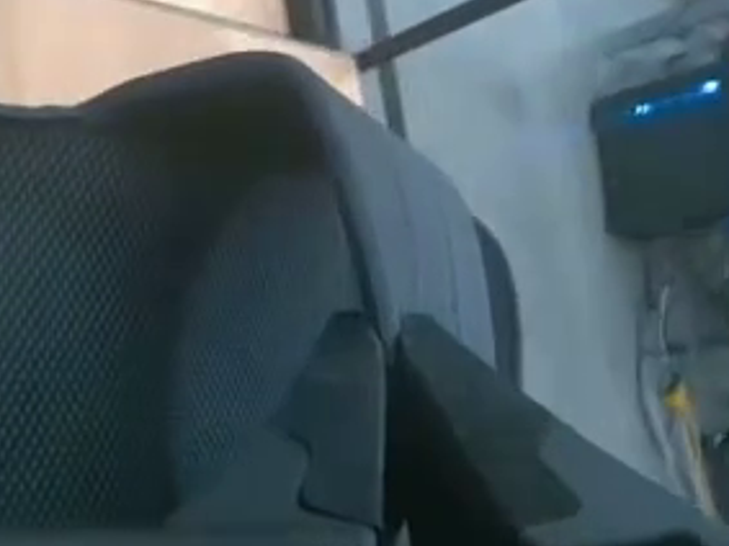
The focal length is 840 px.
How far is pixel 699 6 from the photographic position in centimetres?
281.9

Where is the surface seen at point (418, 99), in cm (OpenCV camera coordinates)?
(12.4, -41.5, 201.3)

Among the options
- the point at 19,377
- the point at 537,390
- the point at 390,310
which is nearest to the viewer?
the point at 390,310

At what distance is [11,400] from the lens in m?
0.13

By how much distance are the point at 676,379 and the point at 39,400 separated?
285.4 centimetres

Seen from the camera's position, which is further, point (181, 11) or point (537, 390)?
point (537, 390)

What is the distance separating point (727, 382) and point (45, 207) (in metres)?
2.93

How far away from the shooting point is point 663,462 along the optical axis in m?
2.72

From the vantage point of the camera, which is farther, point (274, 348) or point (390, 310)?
point (274, 348)

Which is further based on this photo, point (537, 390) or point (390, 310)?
point (537, 390)

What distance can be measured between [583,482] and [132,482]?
0.10m

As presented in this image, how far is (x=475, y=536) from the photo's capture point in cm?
7.0

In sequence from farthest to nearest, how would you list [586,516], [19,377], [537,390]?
1. [537,390]
2. [19,377]
3. [586,516]

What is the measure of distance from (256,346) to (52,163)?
4.7cm

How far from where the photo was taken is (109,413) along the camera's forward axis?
140mm

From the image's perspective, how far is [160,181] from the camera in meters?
0.15

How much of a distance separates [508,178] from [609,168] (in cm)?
57.3

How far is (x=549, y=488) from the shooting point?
0.07 meters

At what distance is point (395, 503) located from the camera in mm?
92

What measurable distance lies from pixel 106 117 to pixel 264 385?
55 millimetres

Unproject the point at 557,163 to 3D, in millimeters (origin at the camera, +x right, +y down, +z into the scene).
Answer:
(559, -324, 2525)

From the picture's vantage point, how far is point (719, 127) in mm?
2515

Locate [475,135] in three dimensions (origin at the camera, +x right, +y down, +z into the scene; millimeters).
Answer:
(278, -355, 2186)
